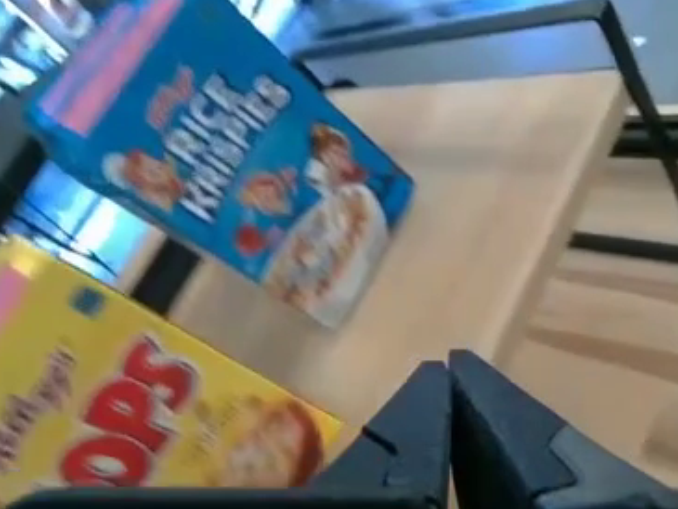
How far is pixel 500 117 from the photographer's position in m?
0.262

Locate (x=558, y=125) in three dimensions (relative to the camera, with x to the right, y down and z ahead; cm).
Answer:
(8.8, -5.2, 23.8)

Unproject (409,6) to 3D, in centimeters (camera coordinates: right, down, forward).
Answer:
(33.1, -114.7, 281.1)

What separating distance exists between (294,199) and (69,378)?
10.2 centimetres

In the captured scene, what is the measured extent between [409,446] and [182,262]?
2.127 feet

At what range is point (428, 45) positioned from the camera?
28.6cm

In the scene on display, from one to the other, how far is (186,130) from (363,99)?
0.167m

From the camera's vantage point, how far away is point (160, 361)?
17.5 cm

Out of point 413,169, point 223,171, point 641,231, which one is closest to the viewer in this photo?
point 223,171

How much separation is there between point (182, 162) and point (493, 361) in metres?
0.123

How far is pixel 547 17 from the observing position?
224mm

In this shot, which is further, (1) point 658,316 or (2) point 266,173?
(1) point 658,316

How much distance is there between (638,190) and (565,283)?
76 millimetres

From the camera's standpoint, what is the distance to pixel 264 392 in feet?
0.655

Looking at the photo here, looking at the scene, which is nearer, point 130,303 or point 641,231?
point 130,303

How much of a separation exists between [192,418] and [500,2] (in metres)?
2.495

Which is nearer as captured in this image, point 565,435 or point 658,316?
point 565,435

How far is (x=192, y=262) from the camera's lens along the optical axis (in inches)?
27.18

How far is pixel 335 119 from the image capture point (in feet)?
0.772

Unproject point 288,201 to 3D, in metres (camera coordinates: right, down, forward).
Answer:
(-0.018, -0.019, 0.228)

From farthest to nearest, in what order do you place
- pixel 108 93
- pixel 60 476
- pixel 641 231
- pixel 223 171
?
pixel 641 231
pixel 223 171
pixel 108 93
pixel 60 476

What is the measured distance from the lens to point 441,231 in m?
0.248

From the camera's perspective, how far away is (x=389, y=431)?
7.2 cm
